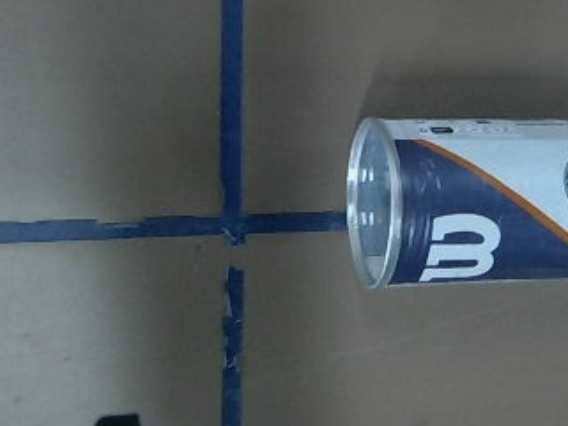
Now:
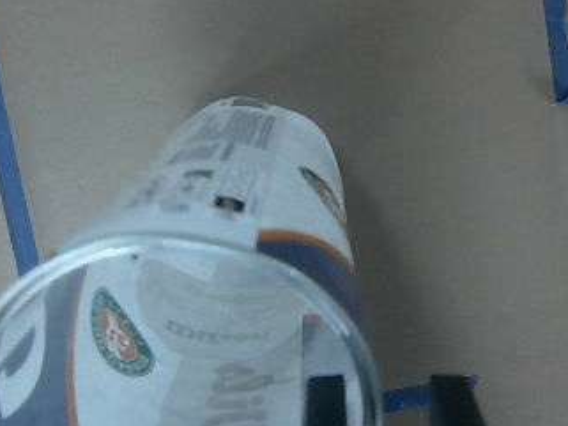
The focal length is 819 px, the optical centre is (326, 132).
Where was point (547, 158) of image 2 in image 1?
out of view
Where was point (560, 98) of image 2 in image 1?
out of view
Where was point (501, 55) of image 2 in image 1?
out of view
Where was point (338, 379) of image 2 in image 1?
on the gripper
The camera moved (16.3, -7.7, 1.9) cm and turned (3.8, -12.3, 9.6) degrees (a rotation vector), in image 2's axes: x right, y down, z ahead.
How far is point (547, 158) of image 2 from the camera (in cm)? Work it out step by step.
In image 1: out of view, so can't triangulate
Estimated depth: about 35.8 cm
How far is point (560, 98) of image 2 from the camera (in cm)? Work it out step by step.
In image 1: out of view, so can't triangulate
Estimated depth: about 35.5 cm
